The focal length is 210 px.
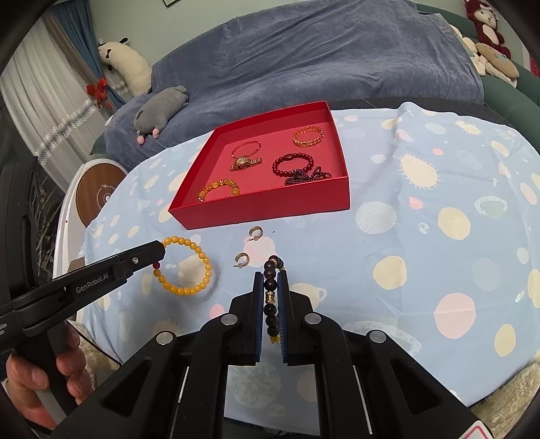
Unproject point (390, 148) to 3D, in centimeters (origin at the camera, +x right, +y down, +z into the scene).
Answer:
(18.5, -12.3, 27.1)

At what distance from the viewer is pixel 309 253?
218 millimetres

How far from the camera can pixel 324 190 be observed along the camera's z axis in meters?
0.215

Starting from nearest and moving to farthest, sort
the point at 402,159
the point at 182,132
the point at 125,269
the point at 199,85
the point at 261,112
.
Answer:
the point at 125,269 < the point at 402,159 < the point at 261,112 < the point at 182,132 < the point at 199,85

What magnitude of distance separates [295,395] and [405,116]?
0.449 metres

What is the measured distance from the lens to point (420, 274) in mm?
160

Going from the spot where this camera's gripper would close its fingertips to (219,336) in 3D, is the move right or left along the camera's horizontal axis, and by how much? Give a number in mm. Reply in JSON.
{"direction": "left", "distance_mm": 19}

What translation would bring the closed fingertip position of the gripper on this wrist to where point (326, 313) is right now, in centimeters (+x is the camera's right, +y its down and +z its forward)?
(4.9, 4.1, 4.5)

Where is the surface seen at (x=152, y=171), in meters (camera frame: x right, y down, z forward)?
(-0.351, -0.165, 0.535)

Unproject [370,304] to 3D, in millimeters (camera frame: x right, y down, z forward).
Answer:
(89, 69, 164)

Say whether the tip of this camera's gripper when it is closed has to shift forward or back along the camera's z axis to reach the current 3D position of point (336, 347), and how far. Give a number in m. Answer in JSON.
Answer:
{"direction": "back", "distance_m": 0.072}

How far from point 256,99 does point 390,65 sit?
692 millimetres

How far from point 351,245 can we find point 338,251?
15 millimetres

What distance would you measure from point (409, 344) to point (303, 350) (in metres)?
0.137

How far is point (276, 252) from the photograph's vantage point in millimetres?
233

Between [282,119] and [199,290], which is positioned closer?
[199,290]

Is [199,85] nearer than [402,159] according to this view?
No

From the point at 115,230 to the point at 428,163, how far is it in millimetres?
647

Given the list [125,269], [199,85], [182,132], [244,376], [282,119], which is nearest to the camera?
[125,269]

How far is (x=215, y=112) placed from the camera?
888 millimetres

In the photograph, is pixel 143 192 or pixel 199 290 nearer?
pixel 199 290

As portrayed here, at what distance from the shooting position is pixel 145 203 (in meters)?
0.422

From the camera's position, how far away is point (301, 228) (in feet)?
0.794

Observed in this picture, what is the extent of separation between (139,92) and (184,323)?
6.437 feet

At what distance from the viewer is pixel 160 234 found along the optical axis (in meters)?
0.328

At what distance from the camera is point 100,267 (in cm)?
9.1

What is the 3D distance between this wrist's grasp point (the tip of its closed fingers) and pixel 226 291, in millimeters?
112
